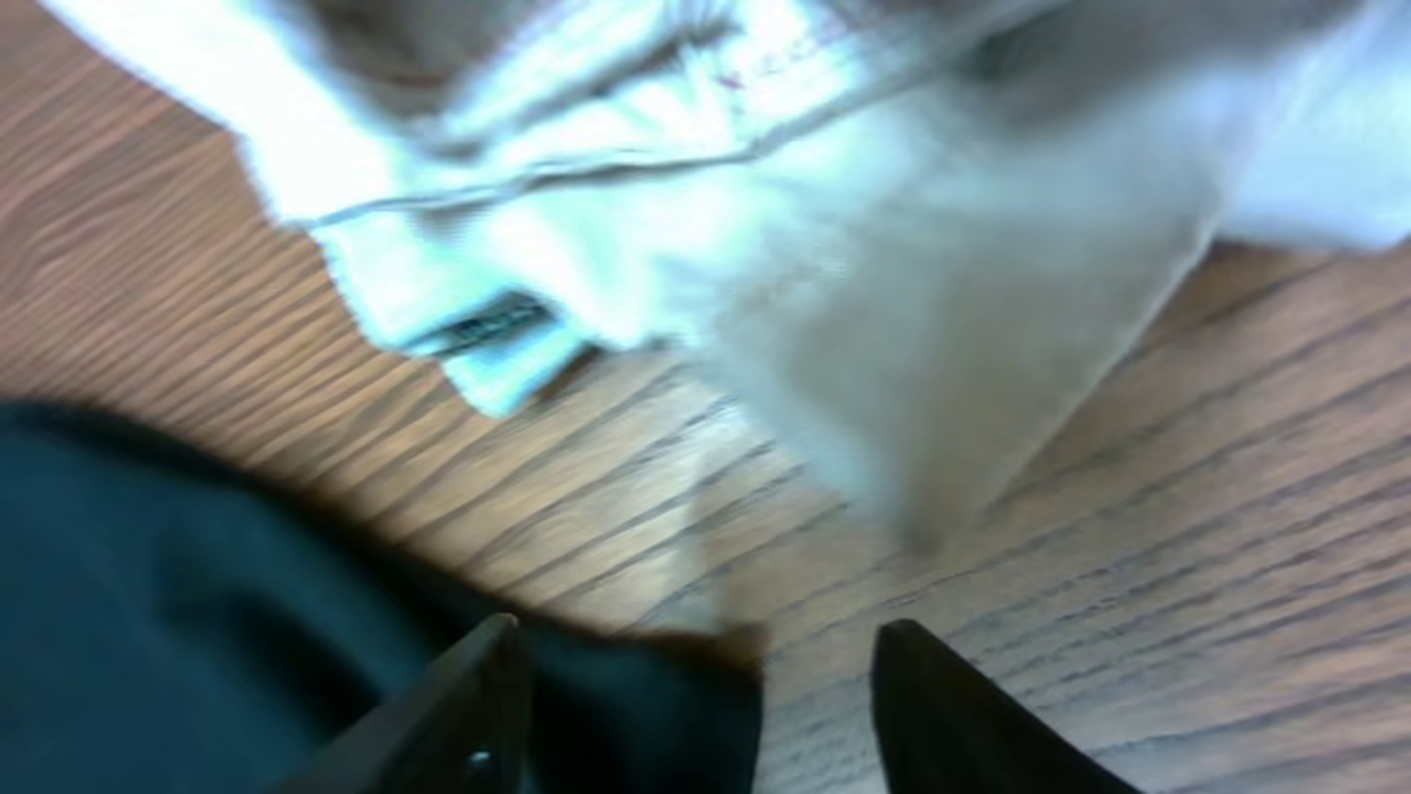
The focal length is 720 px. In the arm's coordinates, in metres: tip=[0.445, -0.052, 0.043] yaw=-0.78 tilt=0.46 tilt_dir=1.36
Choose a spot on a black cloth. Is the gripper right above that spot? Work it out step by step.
Black cloth: at (217, 625)
Spot straight below the gripper: (766, 557)
Gap right in the image ≈ -0.132 m
Gap up in the image ≈ -0.024 m
Image right, in the arm's axes = (cos(yaw), sin(yaw)) = (cos(-0.78), sin(-0.78)) = (0.711, -0.703)
Image up, in the arm's axes = (-sin(yaw), cos(yaw)) = (0.703, 0.711)
Move = gap right * image right + gap up * image up = -0.132 * (0.711, -0.703) + (-0.024) * (0.703, 0.711) = (-0.111, 0.076) m
New position = tip + move = (0.445, -0.052) + (-0.111, 0.076) = (0.334, 0.024) m
Length of the move = sqrt((-0.111)^2 + 0.076^2) = 0.135 m
Lined up (within 0.02 m)? 0.135 >= 0.02, so no
